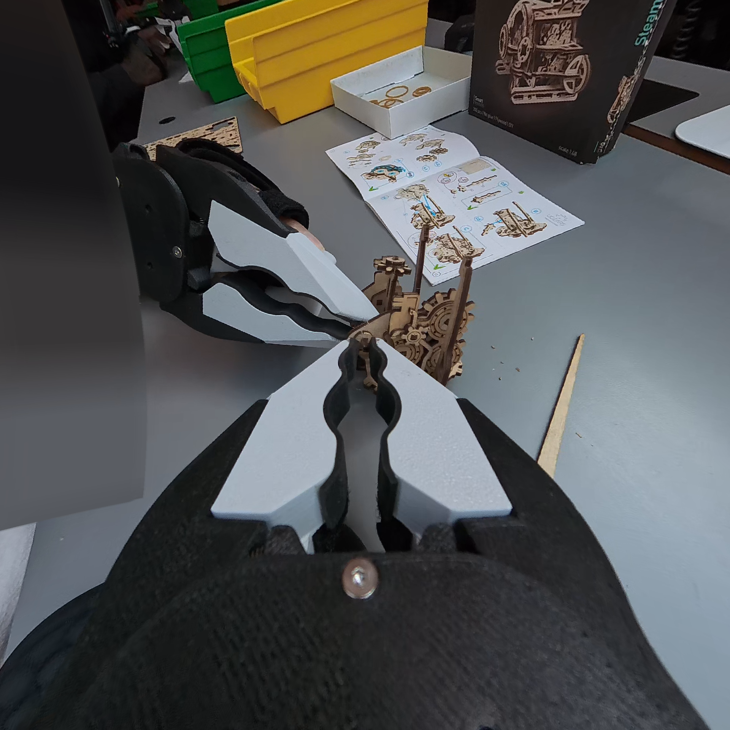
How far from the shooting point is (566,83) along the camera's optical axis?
0.920 ft

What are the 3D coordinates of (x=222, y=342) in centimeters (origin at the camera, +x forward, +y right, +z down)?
(25.2, -11.8, -1.8)

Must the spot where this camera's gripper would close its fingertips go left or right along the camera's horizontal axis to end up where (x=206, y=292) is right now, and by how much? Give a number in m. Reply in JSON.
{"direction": "left", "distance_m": 0.087}

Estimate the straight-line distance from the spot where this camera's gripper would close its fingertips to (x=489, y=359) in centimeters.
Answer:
9.8

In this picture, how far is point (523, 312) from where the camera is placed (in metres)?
0.219

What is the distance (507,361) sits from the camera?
0.199 m

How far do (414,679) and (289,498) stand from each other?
3.7 centimetres

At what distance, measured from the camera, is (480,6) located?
322 mm

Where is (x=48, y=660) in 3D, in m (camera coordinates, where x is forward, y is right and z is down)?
(0.135, -0.139, 0.130)

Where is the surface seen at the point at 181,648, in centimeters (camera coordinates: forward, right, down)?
(4.3, -2.6, 4.0)

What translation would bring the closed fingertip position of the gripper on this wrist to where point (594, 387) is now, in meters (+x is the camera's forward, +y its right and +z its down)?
(0.027, 0.137, 0.027)

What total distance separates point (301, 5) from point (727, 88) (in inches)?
25.09

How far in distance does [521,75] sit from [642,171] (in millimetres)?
157

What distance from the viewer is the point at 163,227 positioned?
15.6 centimetres

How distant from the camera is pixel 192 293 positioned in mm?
175

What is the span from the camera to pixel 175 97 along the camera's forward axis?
0.734 m

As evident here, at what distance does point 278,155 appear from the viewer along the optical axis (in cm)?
43.3

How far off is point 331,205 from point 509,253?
0.197 m

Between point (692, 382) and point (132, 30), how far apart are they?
52.89 inches

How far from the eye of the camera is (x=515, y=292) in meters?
0.229

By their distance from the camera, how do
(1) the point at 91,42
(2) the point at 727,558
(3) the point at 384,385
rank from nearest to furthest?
(3) the point at 384,385 < (2) the point at 727,558 < (1) the point at 91,42

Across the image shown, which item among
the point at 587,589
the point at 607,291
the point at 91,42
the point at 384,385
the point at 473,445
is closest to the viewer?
the point at 587,589

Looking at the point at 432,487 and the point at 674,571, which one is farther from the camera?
the point at 674,571

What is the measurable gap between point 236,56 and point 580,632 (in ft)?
2.676

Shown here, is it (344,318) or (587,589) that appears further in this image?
(344,318)

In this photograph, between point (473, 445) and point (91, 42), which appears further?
point (91, 42)

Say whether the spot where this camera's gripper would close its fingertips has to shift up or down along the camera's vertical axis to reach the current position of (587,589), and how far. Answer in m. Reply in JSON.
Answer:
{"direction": "down", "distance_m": 0.051}
